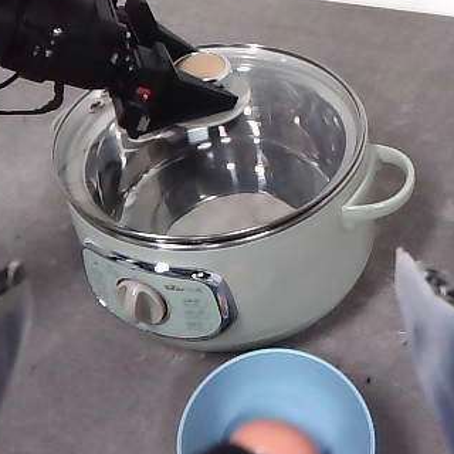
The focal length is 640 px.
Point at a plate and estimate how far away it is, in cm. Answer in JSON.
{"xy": [222, 409], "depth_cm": 43.0}
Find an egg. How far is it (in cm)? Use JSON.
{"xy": [275, 453], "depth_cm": 39.6}
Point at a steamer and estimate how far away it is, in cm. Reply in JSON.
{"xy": [278, 260], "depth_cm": 41.4}
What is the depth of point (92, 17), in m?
0.393
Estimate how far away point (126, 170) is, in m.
0.539
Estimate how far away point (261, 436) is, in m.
0.407
